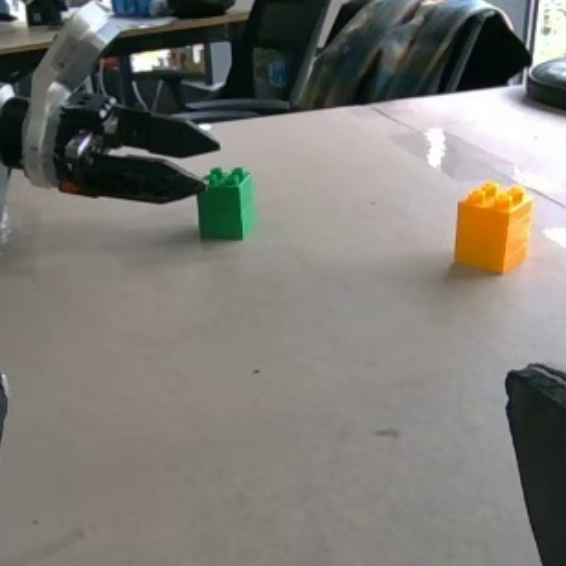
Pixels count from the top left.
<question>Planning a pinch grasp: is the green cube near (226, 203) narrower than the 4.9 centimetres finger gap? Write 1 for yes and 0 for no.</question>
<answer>1</answer>
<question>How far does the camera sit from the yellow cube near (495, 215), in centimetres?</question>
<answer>39.6 centimetres</answer>
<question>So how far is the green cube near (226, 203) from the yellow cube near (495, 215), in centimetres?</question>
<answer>16.6 centimetres</answer>
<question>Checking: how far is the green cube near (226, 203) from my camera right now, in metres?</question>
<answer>0.478 metres</answer>
